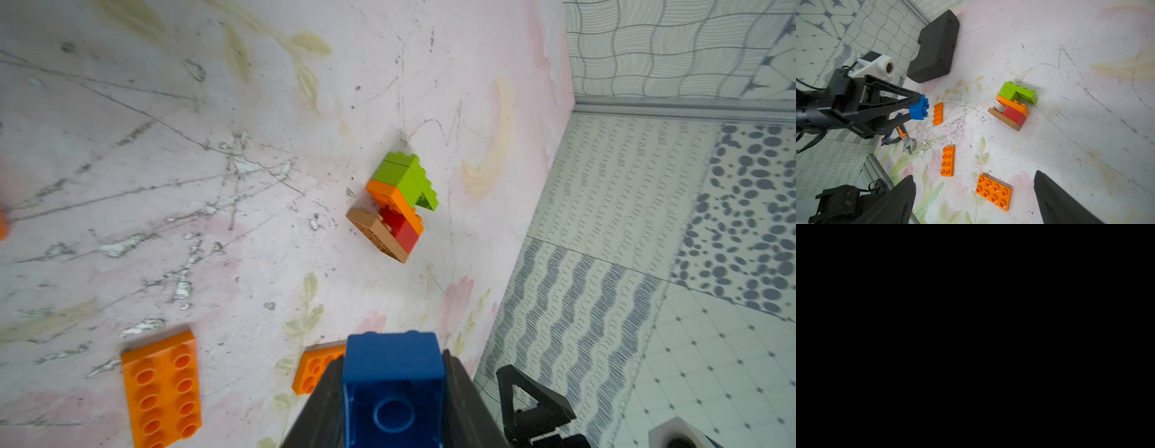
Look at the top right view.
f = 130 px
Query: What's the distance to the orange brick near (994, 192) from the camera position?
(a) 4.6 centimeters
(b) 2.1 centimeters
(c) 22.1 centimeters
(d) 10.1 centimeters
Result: c
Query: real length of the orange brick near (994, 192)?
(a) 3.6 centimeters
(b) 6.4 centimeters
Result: b
